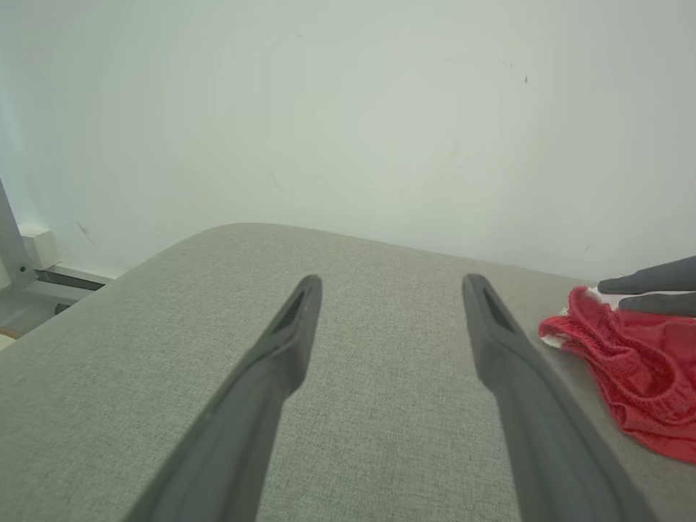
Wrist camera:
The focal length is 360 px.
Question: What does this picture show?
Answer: A gripper's two fingers reach over a fabric-like surface beside a plain wall, with a crumpled cloth at the right edge being touched by another pair of gripper-like tips.

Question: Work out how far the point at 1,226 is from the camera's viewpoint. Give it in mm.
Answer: Around 791mm.

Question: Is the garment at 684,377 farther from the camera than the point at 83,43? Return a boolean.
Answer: False

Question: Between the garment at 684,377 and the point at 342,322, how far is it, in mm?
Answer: Around 262mm.

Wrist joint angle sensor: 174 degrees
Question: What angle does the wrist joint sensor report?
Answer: The wrist joint sensor reports 174 degrees.

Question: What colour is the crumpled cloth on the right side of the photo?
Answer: The crumpled cloth is red.

